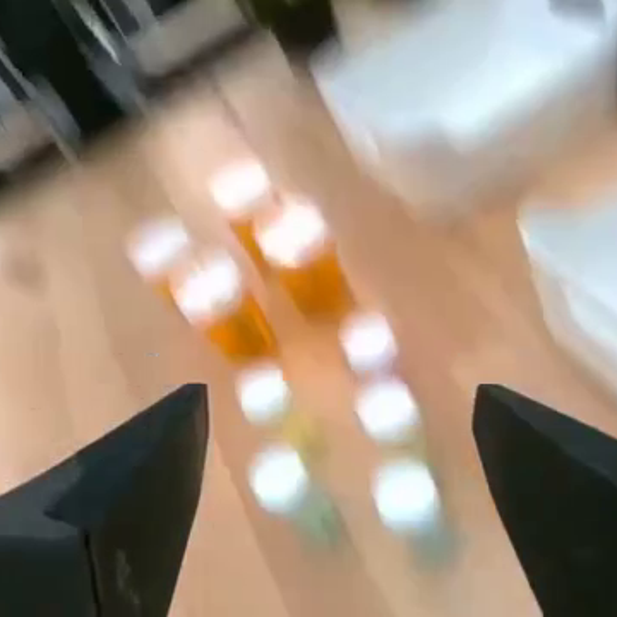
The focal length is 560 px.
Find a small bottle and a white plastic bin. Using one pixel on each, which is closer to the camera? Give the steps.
Small bottle: at (290, 497), depth ≈ 24.4 cm
White plastic bin: at (485, 86), depth ≈ 45.9 cm
Compare the depths: 24.4 < 45.9
Closer: small bottle
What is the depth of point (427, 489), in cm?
22.2
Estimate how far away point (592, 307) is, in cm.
25.0
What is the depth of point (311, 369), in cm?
35.5
